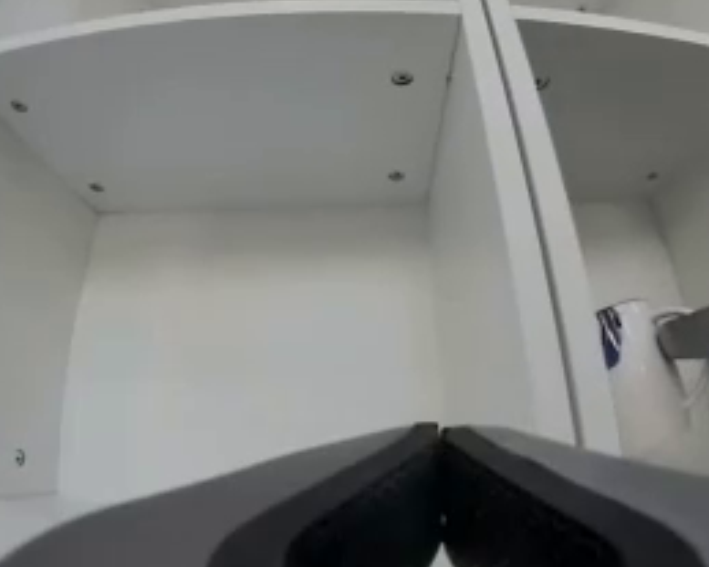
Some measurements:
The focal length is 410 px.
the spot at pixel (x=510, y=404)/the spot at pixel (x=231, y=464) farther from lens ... the spot at pixel (x=231, y=464)
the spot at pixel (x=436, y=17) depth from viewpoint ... 21.8 centimetres
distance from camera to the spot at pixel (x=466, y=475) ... 9.6 centimetres
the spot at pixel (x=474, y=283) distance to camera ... 22.9 centimetres
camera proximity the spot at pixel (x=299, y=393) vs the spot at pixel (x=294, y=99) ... the spot at pixel (x=294, y=99)
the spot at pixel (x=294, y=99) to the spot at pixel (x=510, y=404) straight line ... 25.6 centimetres
